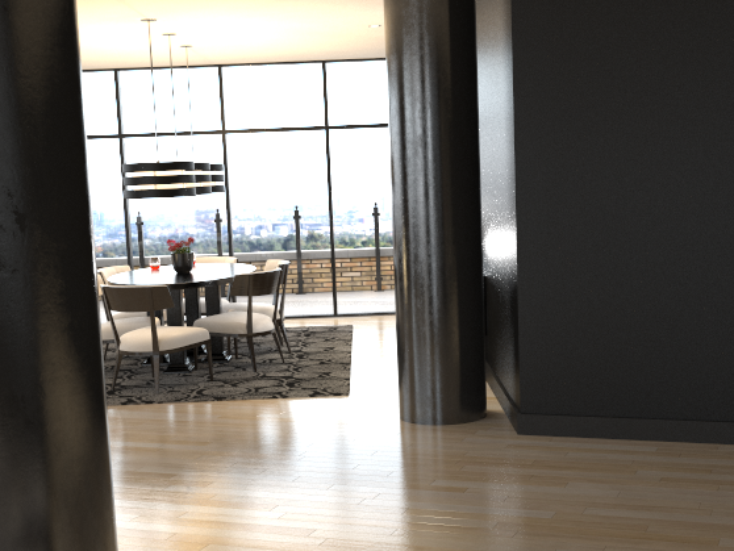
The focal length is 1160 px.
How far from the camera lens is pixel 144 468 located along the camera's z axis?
6264 mm

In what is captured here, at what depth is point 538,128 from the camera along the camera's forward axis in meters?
6.49

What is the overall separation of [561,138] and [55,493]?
3.77 meters

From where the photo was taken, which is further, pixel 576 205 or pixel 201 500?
pixel 576 205

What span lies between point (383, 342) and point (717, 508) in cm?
570

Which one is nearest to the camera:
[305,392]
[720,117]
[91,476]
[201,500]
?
[91,476]

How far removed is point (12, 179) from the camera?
3.51 metres

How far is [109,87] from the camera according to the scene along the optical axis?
12.5 meters

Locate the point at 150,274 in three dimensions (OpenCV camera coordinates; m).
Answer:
(-1.82, -0.01, 9.81)

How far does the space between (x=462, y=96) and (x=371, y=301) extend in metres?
5.95

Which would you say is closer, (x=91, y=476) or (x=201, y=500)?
(x=91, y=476)

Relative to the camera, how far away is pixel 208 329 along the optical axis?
30.4 feet

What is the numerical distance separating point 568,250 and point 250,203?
21.6ft

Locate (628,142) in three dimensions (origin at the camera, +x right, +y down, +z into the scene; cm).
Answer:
(142, -72, 632)

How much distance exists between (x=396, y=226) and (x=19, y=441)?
383cm

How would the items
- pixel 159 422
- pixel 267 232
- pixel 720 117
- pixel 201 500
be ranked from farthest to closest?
pixel 267 232 > pixel 159 422 > pixel 720 117 > pixel 201 500

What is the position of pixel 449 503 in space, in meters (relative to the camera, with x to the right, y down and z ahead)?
(0.38, 1.06, 5.36)

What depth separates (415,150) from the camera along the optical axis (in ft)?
22.7

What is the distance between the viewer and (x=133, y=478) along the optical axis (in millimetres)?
6075

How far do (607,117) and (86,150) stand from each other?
342 centimetres

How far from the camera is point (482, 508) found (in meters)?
5.25

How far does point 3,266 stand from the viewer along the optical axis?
350 centimetres

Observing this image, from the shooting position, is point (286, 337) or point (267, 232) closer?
point (286, 337)
